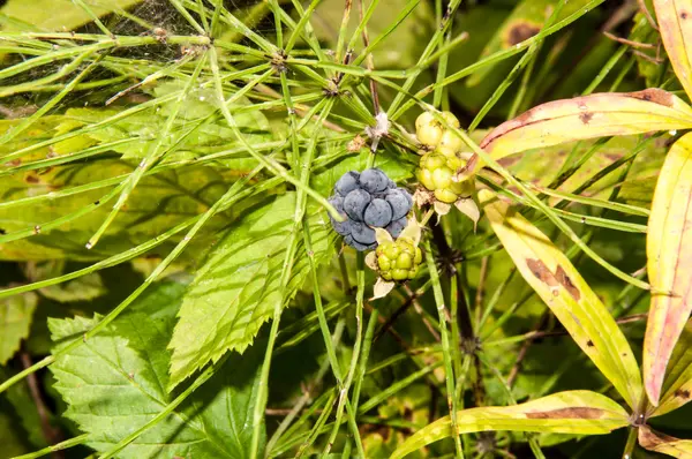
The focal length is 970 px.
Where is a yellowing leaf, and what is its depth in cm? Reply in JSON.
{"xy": [566, 296], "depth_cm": 16.9}
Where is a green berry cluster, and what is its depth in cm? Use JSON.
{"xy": [441, 157], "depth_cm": 16.0}
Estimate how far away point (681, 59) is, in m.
0.167
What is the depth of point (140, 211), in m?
0.219
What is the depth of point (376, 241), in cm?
16.0
